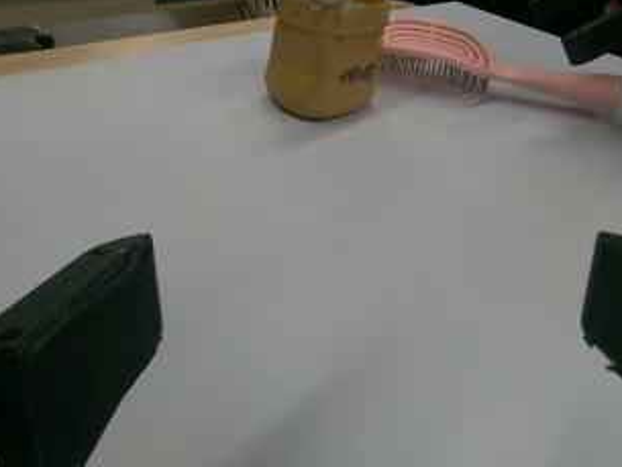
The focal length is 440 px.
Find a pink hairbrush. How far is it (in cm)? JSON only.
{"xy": [431, 52], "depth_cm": 36.1}
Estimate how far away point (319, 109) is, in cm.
30.6
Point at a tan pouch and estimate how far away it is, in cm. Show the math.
Location: (323, 74)
Opposite edges: (316, 117), (333, 6)
Size in the image = √((333 − 316)² + (117 − 6)²) = 112 px
True size ≈ 7.1 cm
Depth = focal length × true size ÷ size in the image = 440 × 7.1 ÷ 112 = 27.9 cm
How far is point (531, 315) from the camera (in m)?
0.195
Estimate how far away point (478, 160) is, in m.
0.299
